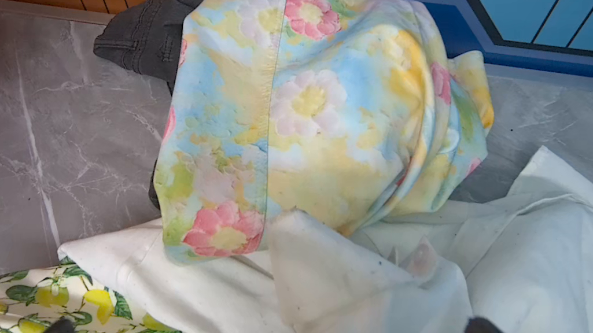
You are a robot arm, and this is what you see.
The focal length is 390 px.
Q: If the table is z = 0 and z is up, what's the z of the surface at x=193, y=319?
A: Its height is 81 mm.
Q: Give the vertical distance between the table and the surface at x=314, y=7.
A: It's 135 mm up.
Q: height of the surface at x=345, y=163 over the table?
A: Its height is 133 mm.
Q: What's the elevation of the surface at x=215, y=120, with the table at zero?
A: It's 137 mm up.
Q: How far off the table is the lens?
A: The camera is at 336 mm.
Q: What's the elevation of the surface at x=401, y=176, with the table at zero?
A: It's 106 mm up.
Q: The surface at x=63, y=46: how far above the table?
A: It's 0 mm up.
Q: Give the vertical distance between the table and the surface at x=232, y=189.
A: Its height is 137 mm.
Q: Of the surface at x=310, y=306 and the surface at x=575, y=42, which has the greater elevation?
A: It's the surface at x=310, y=306.
